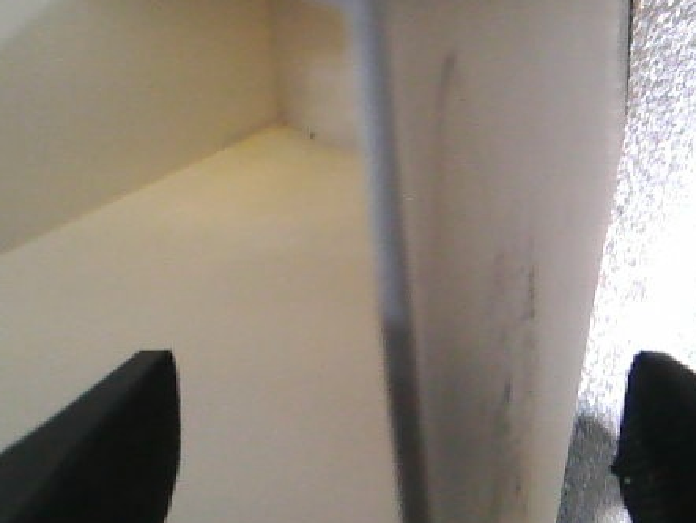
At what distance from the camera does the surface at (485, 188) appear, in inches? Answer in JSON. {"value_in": 3.6}
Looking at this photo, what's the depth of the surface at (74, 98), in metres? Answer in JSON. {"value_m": 0.413}
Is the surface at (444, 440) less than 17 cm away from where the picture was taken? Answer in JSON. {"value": true}
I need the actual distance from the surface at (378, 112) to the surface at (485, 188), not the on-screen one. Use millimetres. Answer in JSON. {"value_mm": 30}
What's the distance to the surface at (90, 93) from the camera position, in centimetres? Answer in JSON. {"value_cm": 42.1}
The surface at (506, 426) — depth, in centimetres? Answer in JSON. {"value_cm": 11.9}
